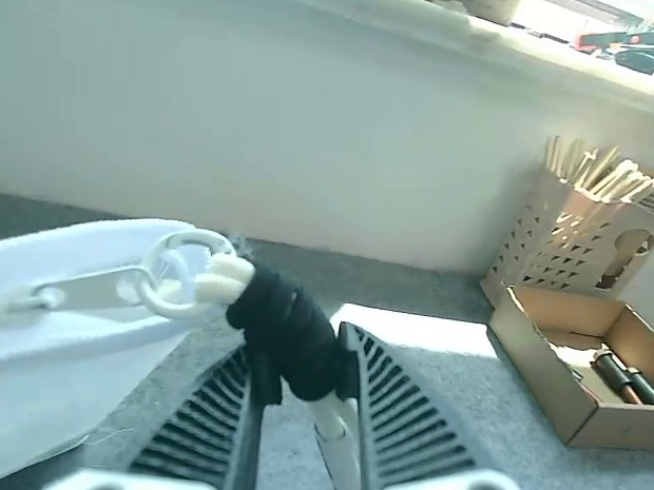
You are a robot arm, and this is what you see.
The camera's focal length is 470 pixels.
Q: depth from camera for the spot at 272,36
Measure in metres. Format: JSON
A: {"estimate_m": 0.418}
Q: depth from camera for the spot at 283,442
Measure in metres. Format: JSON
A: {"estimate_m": 0.312}
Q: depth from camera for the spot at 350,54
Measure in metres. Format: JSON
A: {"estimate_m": 0.431}
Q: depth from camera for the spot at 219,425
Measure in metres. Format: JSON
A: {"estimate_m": 0.091}
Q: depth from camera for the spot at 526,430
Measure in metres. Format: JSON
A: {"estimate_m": 0.375}
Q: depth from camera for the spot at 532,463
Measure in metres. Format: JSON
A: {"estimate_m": 0.348}
